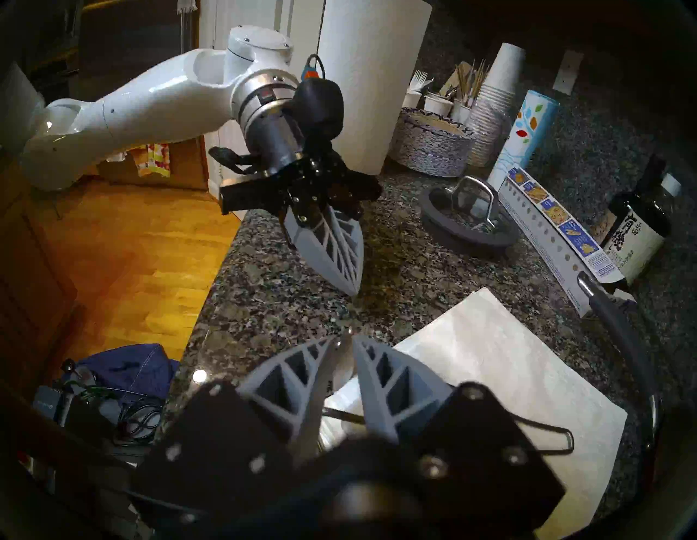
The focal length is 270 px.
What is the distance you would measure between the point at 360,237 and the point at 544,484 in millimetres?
184

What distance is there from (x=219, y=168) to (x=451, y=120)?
1605 millimetres

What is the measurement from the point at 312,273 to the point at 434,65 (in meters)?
0.966

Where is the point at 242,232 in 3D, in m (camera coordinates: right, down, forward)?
(-0.120, -0.043, 0.308)

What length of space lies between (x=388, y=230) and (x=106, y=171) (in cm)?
243.3

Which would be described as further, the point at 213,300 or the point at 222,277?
the point at 222,277

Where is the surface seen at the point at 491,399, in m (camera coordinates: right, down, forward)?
(0.043, 0.038, 0.070)

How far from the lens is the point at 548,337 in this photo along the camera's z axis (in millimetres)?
263

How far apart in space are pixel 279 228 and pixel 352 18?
30.7 centimetres

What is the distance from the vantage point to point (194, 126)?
0.288 m

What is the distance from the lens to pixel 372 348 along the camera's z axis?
0.338 ft

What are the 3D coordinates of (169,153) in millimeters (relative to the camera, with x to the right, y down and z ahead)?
(-1217, -796, 1687)

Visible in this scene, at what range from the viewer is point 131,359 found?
94.5 centimetres

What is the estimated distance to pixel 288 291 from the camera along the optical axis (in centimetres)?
25.2

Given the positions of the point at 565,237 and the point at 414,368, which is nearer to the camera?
the point at 414,368

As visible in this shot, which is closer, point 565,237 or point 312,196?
point 312,196

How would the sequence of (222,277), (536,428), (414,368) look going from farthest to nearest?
1. (222,277)
2. (536,428)
3. (414,368)

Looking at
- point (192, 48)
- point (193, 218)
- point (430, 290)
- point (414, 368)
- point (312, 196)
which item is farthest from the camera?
point (193, 218)

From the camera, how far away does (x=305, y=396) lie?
79 millimetres

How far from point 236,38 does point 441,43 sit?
87.2cm

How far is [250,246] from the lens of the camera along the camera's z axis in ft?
0.946

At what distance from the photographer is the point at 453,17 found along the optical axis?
0.718 m

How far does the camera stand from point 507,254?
37.0 centimetres
